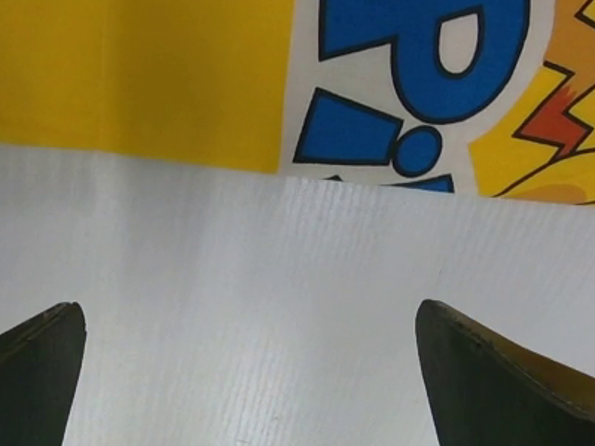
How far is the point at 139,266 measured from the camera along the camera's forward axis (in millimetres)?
190

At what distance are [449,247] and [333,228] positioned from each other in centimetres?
4.7

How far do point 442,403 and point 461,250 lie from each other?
9.9 centimetres

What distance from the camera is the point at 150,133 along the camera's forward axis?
169mm

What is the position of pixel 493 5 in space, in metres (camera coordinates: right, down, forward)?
(0.057, -0.064, 0.179)

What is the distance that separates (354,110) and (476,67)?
4.1 centimetres

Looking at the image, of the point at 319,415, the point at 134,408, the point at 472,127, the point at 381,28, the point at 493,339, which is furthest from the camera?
the point at 319,415

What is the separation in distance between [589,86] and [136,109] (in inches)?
5.84

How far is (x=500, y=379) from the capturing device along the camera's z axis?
0.102m

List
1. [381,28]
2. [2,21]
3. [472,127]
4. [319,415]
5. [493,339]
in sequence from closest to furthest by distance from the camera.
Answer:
[493,339], [2,21], [381,28], [472,127], [319,415]

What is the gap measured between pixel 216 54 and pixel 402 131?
65 millimetres

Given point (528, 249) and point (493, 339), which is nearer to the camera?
point (493, 339)

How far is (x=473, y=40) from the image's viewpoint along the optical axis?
183 mm

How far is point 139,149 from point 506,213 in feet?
0.435

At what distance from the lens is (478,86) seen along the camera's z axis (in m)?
0.191

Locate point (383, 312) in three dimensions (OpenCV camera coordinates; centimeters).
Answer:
(3.2, 3.5, 22.6)

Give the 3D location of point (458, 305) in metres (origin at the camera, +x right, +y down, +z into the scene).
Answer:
(0.063, 0.033, 0.234)

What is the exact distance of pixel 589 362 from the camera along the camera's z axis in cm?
27.1

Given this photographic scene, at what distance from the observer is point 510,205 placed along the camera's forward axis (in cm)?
21.7

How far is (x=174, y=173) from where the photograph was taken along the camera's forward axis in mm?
177

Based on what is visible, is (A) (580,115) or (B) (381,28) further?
(A) (580,115)

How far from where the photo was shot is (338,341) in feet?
0.747

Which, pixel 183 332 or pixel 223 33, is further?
pixel 183 332
